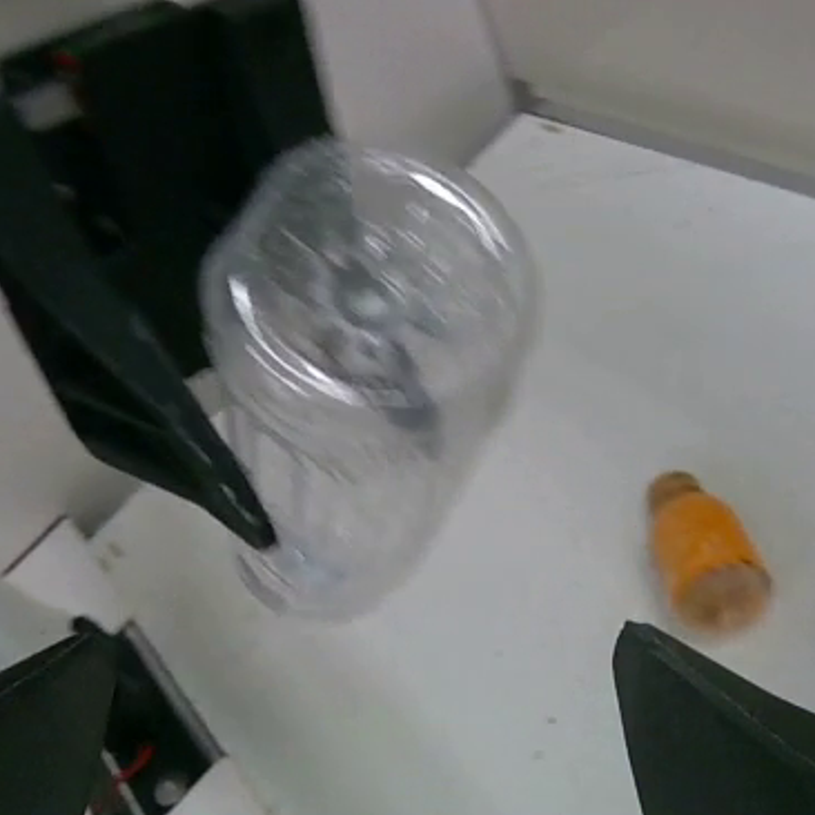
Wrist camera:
### Longest side of the bottle located at x=707, y=555 — how long?
12.1 centimetres.

### What's the depth to the bottle located at x=707, y=555?
56.7 centimetres.

### 4 centimetres of clearance, enough for the bottle located at x=707, y=555? (Y/N)
N.

